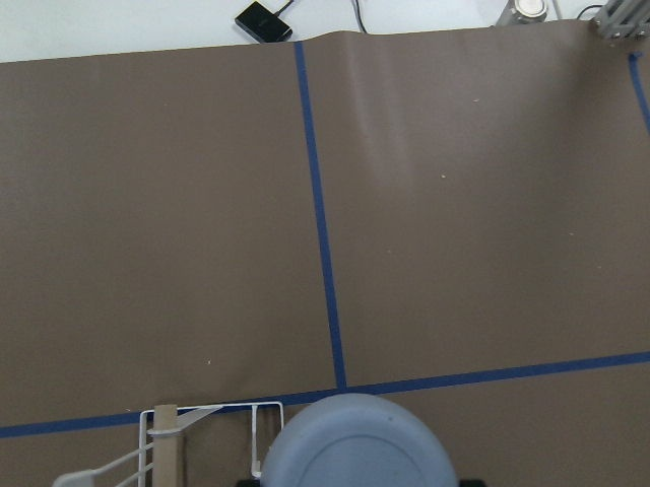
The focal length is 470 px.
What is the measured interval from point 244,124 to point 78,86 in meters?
0.194

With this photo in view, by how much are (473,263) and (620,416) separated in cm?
20.5

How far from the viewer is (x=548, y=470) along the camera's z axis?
44.9cm

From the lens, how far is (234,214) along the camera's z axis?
504 millimetres

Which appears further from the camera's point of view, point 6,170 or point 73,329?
point 6,170

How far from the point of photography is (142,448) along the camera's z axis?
0.426m

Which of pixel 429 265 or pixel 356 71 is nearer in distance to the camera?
pixel 429 265

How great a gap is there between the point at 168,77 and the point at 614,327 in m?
0.557

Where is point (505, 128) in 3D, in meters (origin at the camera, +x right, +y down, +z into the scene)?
(0.206, -0.134, 0.538)

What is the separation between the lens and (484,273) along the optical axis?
19.53 inches

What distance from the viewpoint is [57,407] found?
45.2 cm

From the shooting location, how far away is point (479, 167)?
52.5 cm

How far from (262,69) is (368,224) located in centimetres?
22.2

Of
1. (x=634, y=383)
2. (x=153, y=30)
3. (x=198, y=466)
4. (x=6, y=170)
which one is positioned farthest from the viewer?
(x=153, y=30)

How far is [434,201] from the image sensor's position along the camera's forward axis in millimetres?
514

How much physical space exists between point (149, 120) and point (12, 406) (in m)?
0.322

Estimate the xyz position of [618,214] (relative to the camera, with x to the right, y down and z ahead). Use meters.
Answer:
(0.322, -0.034, 0.517)

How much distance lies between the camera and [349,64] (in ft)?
1.814

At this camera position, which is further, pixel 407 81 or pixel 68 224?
pixel 407 81

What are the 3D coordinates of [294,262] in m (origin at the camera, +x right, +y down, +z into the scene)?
(-0.032, 0.018, 0.493)

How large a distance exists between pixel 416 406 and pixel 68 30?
0.666 metres

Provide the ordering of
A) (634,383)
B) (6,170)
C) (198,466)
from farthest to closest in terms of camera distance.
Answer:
(6,170)
(634,383)
(198,466)

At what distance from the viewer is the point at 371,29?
2.266 feet
